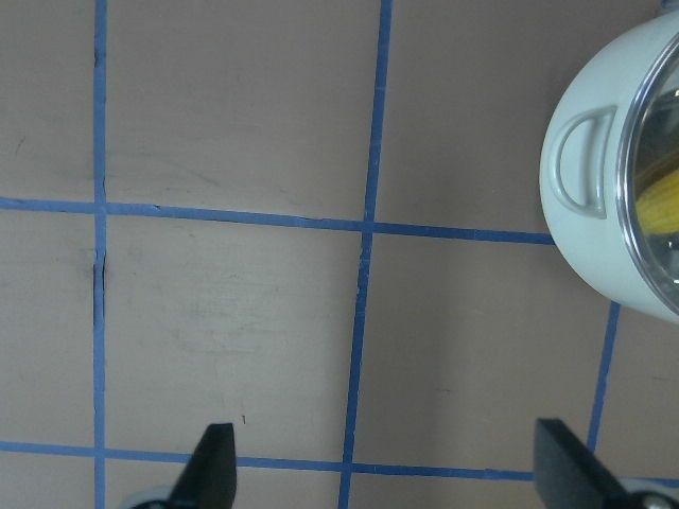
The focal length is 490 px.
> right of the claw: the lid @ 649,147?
yes
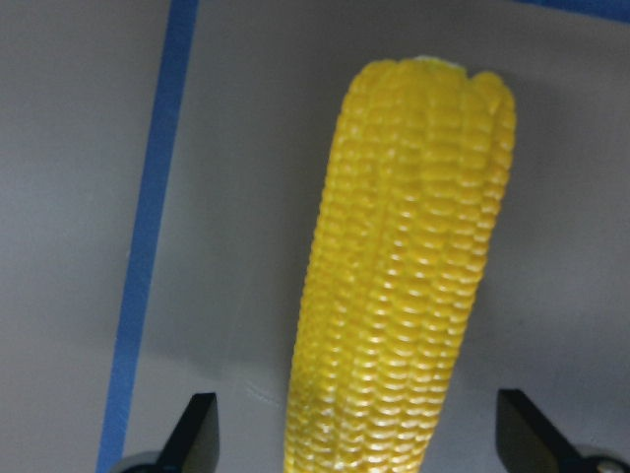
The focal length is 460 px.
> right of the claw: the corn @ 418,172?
yes
